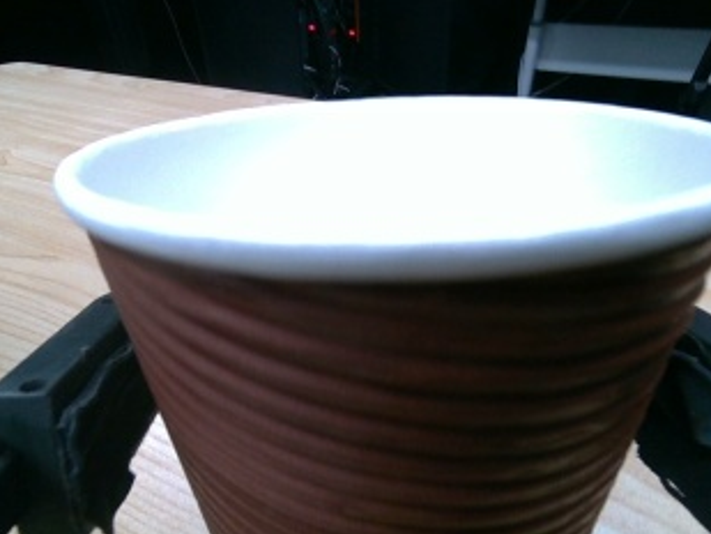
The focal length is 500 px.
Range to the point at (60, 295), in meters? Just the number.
0.221
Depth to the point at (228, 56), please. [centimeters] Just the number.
154.1
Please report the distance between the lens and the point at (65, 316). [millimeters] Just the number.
210
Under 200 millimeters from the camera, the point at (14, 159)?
no
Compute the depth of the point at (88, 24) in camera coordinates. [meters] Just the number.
1.275
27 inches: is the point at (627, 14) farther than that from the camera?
yes
